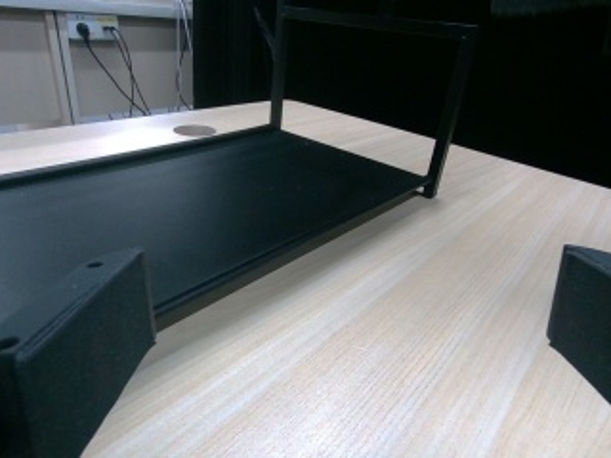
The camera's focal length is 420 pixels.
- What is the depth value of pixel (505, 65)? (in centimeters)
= 96.8
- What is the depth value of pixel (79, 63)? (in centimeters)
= 146.4
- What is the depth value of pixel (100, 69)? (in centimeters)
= 152.4
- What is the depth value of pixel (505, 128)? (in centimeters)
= 100.1
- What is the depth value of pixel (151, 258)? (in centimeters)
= 23.8
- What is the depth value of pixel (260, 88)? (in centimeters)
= 152.8
